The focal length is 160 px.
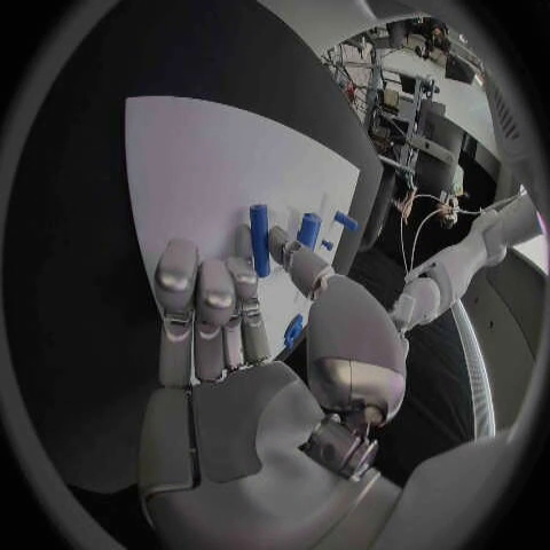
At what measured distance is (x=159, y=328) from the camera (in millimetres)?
113

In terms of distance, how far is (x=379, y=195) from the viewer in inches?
45.08

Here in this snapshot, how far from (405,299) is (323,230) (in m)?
0.248

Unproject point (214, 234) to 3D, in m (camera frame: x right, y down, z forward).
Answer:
(-0.044, -0.025, 0.114)

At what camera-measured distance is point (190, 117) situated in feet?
0.211

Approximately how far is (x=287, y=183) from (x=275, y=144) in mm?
37

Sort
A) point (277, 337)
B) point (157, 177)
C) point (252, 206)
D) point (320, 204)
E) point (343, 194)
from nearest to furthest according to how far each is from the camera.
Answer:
point (157, 177) < point (252, 206) < point (320, 204) < point (343, 194) < point (277, 337)

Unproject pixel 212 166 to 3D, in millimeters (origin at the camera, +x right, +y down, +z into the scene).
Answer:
(-39, -58, 89)

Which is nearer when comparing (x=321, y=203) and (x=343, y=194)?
(x=321, y=203)

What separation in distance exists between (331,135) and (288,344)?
34.4 centimetres

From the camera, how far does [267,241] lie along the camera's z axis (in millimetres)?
135

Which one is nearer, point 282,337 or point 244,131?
point 244,131

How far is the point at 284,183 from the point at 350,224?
15.5 cm

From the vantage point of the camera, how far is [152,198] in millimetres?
71

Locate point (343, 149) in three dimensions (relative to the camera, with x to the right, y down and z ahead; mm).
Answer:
(114, -157, 197)

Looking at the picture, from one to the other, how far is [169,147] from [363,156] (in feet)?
1.228

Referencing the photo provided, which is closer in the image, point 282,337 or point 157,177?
point 157,177

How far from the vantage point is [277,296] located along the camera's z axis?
0.766 ft

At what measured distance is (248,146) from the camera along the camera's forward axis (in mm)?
99

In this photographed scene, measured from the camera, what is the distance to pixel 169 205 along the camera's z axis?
8.1 cm

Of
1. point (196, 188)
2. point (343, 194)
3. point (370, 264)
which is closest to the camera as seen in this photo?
point (196, 188)

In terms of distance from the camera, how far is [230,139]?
3.47 inches

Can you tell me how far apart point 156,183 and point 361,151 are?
35.8 cm
